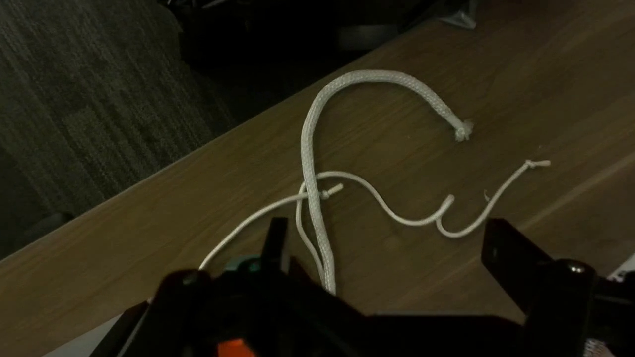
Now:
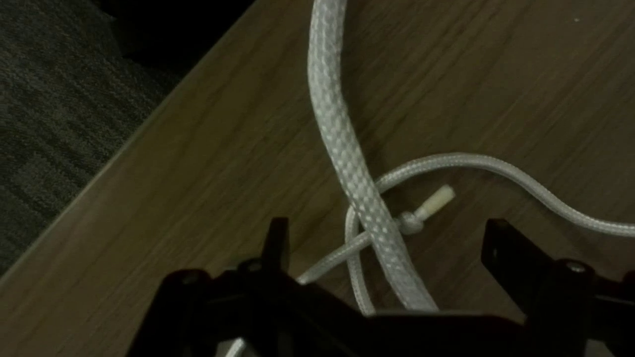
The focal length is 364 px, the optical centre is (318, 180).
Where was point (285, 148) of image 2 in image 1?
[286, 151]
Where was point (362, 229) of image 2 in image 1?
[305, 191]
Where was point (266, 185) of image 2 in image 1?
[274, 163]
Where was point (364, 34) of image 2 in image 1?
[327, 118]
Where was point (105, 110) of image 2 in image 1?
[151, 90]
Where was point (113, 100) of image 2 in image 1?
[159, 85]
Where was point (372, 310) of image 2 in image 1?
[300, 226]
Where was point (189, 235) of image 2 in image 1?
[238, 173]
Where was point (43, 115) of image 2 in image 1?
[104, 80]
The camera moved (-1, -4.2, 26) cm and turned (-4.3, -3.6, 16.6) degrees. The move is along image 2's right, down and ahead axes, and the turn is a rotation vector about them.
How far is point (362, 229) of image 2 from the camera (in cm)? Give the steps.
In image 1: (305, 191)
Lens distortion: small
Corrected for the turn = (305, 191) rotated by (4.3, 3.6, -16.6) degrees = (327, 164)
Parallax in y = 164 - 229 = -65 px
Pixels from centre = 164 - 180 = -16 px
Depth = (focal length * move down - pixels from centre * move ahead) / parallax = (364 * (-4.2) - (-16) * 26) / (-65) = (-1528.8 - (-416)) / (-65) = -1112.8 / (-65) = 17.1 cm
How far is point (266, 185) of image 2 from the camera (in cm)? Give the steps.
In image 1: (274, 163)
Lens distortion: small
Corrected for the turn = (274, 163) rotated by (4.3, 3.6, -16.6) degrees = (290, 146)
Parallax in y = 146 - 185 = -39 px
Pixels from centre = 146 - 180 = -34 px
Depth = (focal length * move down - pixels from centre * move ahead) / parallax = (364 * (-4.2) - (-34) * 26) / (-39) = (-1528.8 - (-884)) / (-39) = -644.8 / (-39) = 16.5 cm
